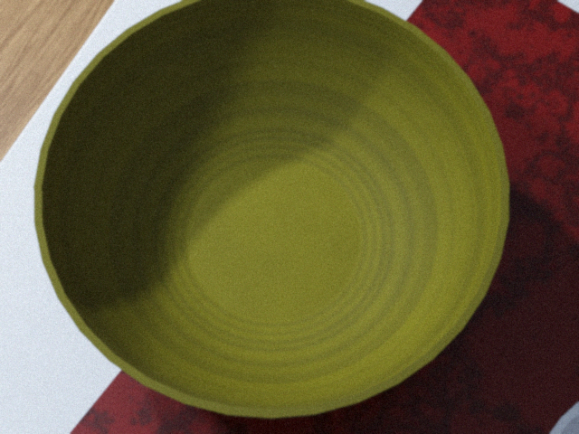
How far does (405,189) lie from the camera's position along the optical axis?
51.1 cm

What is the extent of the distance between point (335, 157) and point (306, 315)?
0.229ft

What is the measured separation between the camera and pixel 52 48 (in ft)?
4.191

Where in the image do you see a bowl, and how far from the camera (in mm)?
(271, 202), 518 mm

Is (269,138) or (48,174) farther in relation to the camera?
(269,138)

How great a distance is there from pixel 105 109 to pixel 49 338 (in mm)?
94

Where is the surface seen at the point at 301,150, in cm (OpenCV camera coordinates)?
(0.5, -2.8, 52.6)

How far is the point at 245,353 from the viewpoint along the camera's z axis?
1.602 feet

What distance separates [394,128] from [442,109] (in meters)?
0.026

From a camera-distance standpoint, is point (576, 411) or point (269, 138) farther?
point (269, 138)

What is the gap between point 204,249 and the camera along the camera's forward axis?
1.674ft

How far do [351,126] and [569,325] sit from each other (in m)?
0.120

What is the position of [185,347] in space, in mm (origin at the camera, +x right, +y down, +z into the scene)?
(-40, 50, 484)

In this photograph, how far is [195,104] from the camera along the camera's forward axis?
0.521m

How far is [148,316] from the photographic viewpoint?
1.599 ft

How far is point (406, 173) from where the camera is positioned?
51.2cm

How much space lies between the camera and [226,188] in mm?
521

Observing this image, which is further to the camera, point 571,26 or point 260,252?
point 571,26
